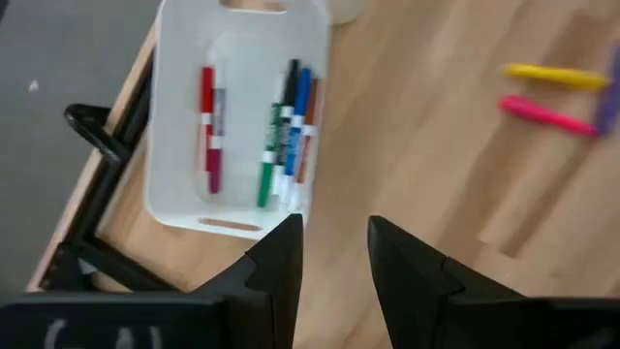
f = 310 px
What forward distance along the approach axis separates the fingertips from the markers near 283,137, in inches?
8.4 inches
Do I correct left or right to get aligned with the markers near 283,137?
left
